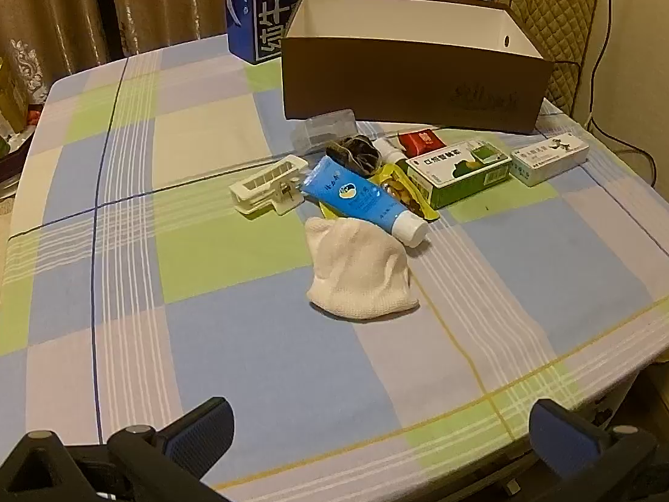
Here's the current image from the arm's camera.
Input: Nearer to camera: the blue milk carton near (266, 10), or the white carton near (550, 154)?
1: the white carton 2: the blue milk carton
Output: 1
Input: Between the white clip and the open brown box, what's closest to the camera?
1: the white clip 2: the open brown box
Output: 1
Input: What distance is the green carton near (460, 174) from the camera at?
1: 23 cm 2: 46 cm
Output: 2
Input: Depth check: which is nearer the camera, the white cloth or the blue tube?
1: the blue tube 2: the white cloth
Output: 2
